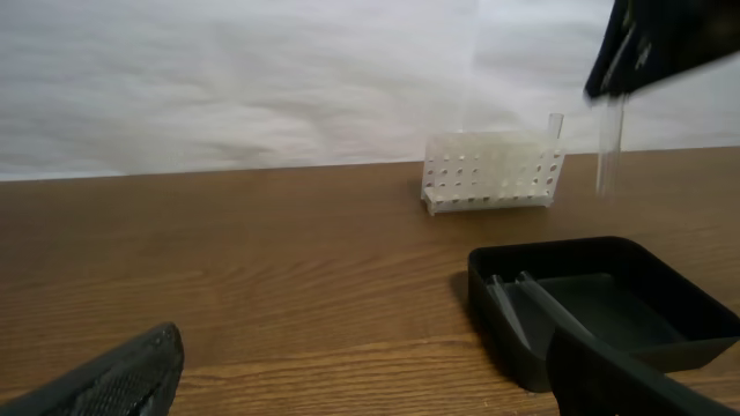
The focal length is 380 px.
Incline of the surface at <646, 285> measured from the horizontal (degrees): 76
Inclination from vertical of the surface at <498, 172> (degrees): 2
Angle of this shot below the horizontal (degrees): 29
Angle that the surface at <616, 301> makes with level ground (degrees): 2
